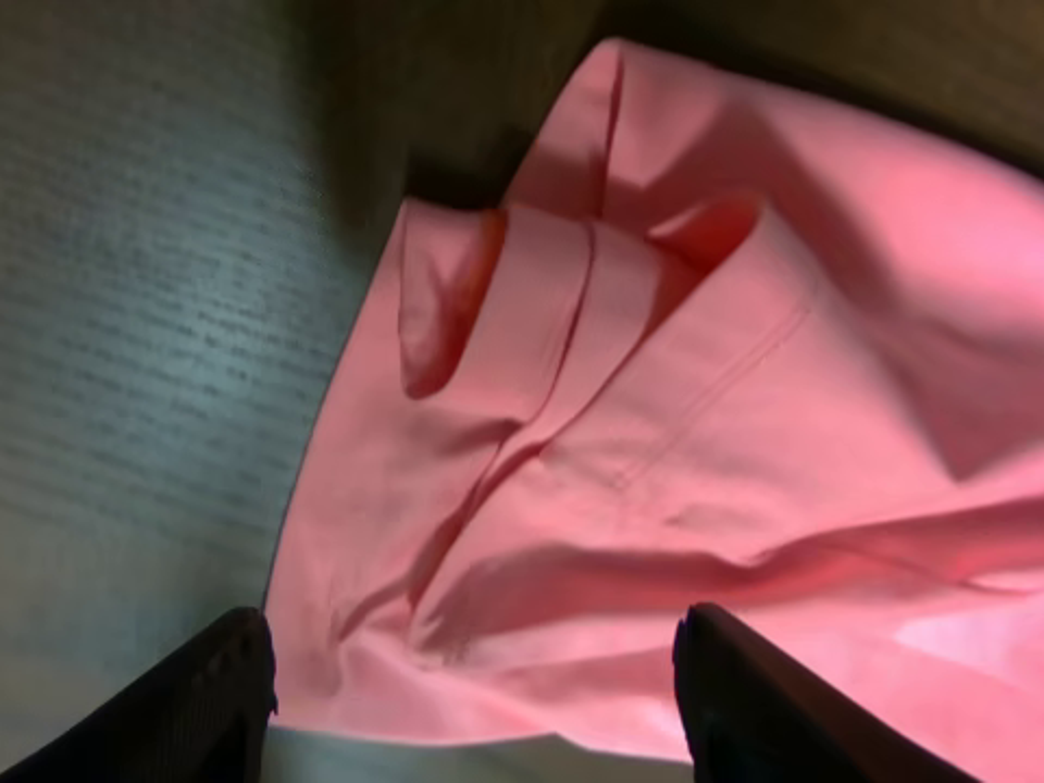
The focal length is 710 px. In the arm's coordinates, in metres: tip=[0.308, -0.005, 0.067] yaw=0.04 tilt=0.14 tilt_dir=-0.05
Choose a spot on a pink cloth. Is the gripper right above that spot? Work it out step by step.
Pink cloth: pixel (753, 379)
Where the gripper would land: (427, 409)
Gap right in the image ≈ 0.064 m
Gap up in the image ≈ 0.012 m
Image right, in the arm's axes = (cos(yaw), sin(yaw)) = (cos(0.04), sin(0.04)) = (0.999, 0.040)
Image up, in the arm's axes = (-sin(yaw), cos(yaw)) = (-0.040, 0.999)
Move = gap right × image right + gap up × image up = 0.064 × (0.999, 0.040) + 0.012 × (-0.040, 0.999) = (0.063, 0.015) m
Target = tip + move = (0.308, -0.005) + (0.063, 0.015) = (0.371, 0.010) m
Length of the move = √(0.063² + 0.015²) = 0.065 m
Lined up (within 0.02 m)? 0.065 ≥ 0.02, so no
